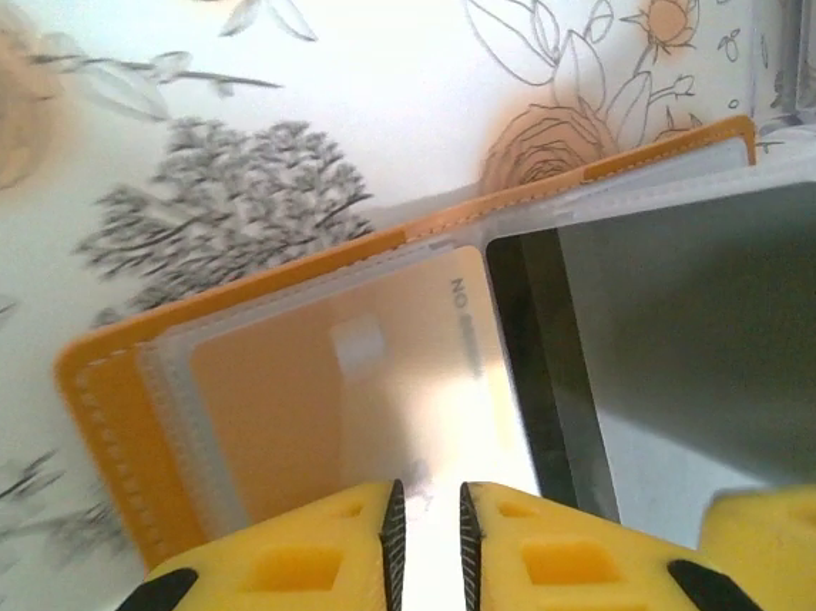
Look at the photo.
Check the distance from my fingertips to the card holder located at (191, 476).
Something like 3.9 cm.
